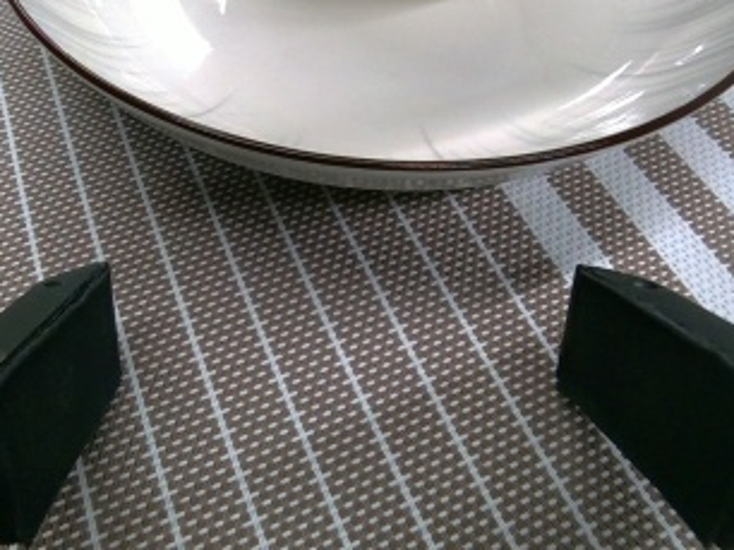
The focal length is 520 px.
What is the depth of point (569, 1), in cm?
13.7
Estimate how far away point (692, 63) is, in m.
0.11
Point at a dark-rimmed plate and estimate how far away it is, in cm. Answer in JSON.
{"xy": [384, 97], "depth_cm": 12.2}
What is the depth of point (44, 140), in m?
0.12
